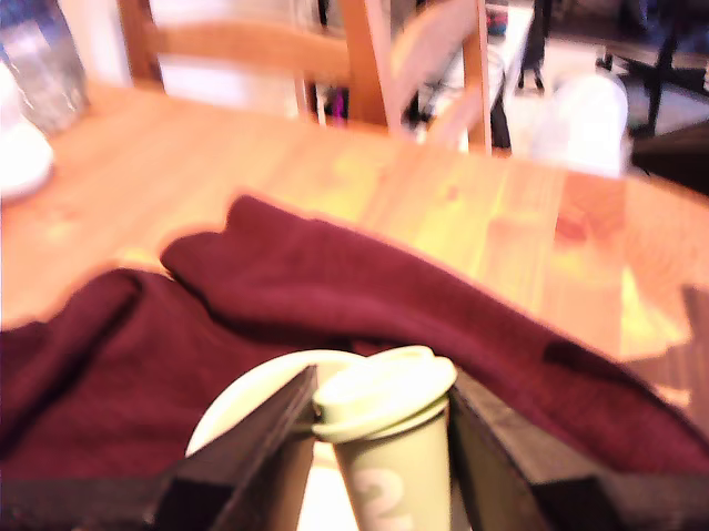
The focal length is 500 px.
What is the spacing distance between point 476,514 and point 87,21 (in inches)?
26.75

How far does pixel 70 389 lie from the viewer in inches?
10.44

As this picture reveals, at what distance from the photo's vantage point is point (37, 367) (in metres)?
0.253

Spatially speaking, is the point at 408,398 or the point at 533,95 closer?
the point at 408,398

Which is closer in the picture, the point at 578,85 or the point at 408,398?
the point at 408,398

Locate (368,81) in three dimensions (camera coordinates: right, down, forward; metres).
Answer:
(0.014, -0.183, 0.498)

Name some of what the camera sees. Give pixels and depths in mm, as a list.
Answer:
- pale green capsule (392, 426): 104 mm

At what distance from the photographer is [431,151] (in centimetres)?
44.7

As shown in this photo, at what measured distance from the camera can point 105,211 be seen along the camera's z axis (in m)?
0.392

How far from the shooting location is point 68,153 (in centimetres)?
45.5

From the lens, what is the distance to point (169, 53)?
65.6 cm

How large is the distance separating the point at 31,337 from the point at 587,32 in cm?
287.0

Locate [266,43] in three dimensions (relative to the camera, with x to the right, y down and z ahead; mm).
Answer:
(-105, -267, 607)

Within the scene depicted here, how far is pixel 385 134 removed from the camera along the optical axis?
1.548 feet

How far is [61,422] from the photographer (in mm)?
251

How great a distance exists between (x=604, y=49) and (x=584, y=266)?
2504 millimetres

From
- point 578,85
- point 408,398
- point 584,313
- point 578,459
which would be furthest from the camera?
point 578,85

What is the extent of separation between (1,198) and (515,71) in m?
1.581
